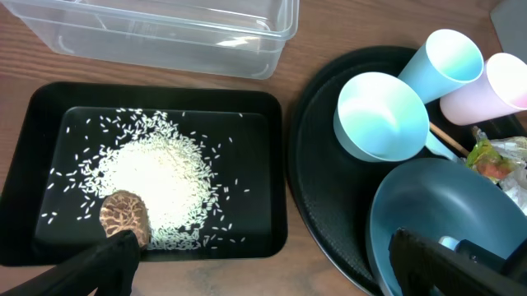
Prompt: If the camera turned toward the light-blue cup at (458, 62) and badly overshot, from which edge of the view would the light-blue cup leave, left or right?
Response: left

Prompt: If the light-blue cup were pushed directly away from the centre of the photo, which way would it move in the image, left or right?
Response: right

